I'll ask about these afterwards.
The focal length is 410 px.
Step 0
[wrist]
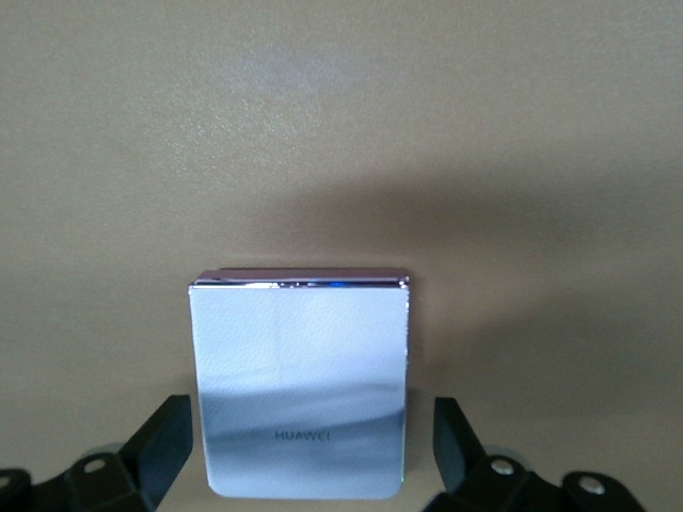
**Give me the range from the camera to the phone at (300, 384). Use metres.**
Somewhere near 0.140m.

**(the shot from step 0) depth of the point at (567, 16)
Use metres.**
It's 0.129m away.

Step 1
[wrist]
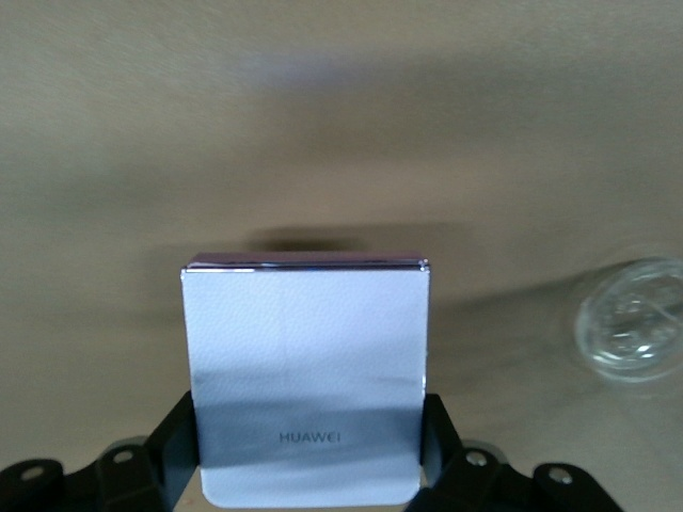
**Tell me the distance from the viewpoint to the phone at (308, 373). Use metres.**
Roughly 0.128m from the viewpoint.

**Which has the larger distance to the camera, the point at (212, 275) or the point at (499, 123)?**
The point at (499, 123) is the more distant one.

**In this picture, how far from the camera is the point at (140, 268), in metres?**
0.172m or so.

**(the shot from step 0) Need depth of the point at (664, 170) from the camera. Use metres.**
0.135m from the camera.

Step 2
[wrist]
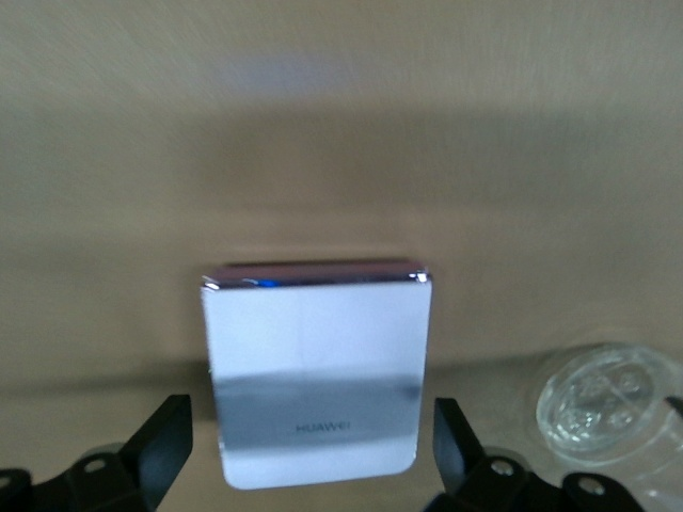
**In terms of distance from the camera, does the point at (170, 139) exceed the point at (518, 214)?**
No

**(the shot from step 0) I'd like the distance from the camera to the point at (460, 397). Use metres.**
0.156m or so.

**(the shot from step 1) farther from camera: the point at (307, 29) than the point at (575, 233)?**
No

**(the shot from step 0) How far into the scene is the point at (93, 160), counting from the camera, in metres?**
The point at (93, 160) sits about 0.149m away.

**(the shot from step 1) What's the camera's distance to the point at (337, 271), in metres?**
I'd say 0.122m.

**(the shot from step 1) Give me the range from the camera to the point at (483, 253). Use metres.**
Close to 0.177m.

